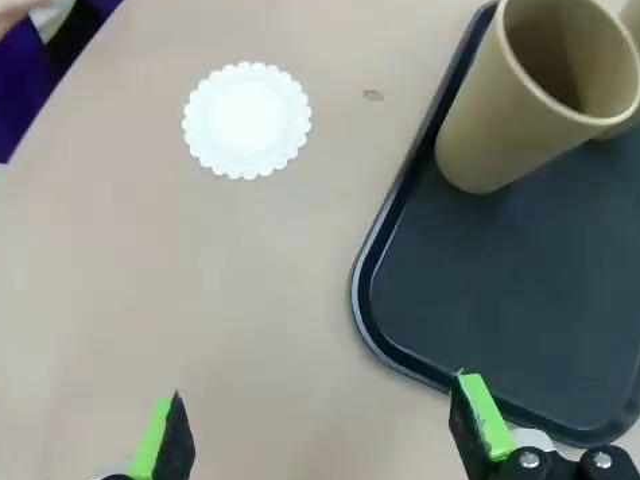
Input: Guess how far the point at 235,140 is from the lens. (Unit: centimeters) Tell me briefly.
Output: Approximately 35.2 cm.
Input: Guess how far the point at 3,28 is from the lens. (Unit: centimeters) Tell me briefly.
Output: Approximately 30.1 cm.
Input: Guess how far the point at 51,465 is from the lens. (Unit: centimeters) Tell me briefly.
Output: Approximately 29.8 cm.
